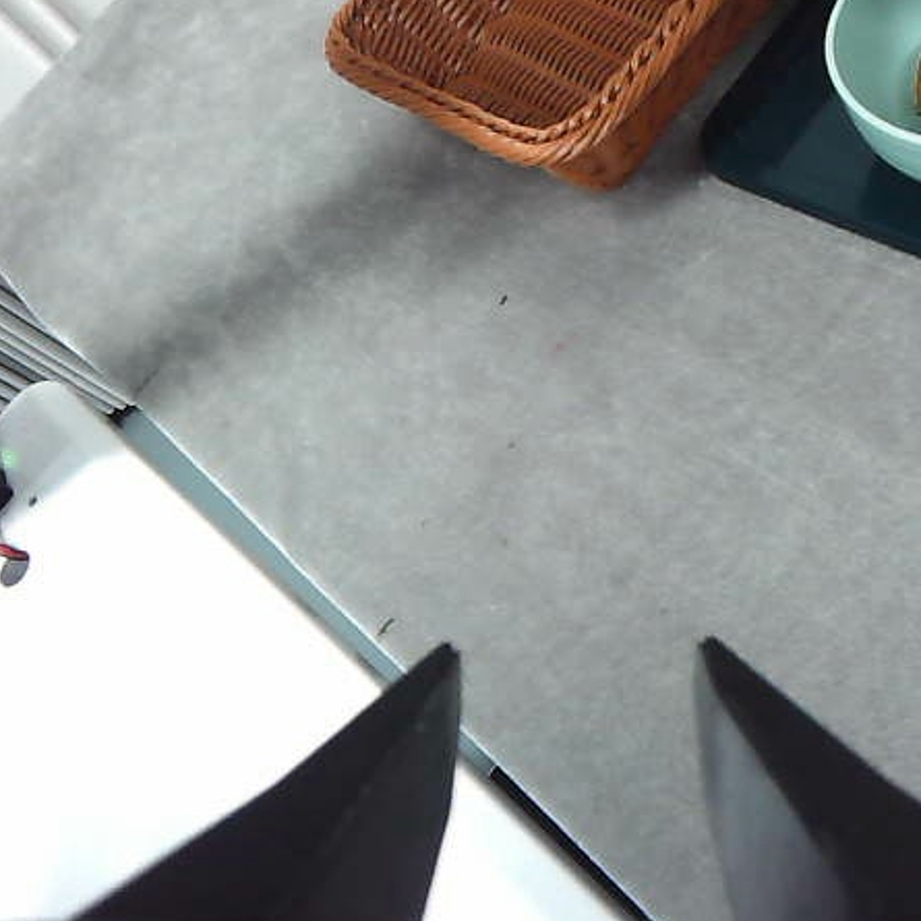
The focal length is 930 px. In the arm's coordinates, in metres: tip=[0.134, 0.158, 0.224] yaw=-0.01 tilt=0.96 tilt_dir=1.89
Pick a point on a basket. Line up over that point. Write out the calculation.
Basket: pixel (559, 63)
Where the gripper would land: (846, 853)
Offset right in the image ≈ -0.088 m
Offset up in the image ≈ 0.367 m
Image right, in the arm's axes = (cos(yaw), sin(yaw)) = (cos(-0.01), sin(-0.01)) = (1.000, -0.010)
Image up, in the arm's axes = (-sin(yaw), cos(yaw)) = (0.010, 1.000)
Move = offset right × image right + offset up × image up = -0.088 × (1.000, -0.010) + 0.367 × (0.010, 1.000) = (-0.084, 0.368) m
Goal = tip + move = (0.134, 0.158) + (-0.084, 0.368) = (0.050, 0.526) m
Distance to move = √((-0.084)² + 0.368²) = 0.377 m
Already lined up (within 0.02 m)? 0.377 ≥ 0.02, so no
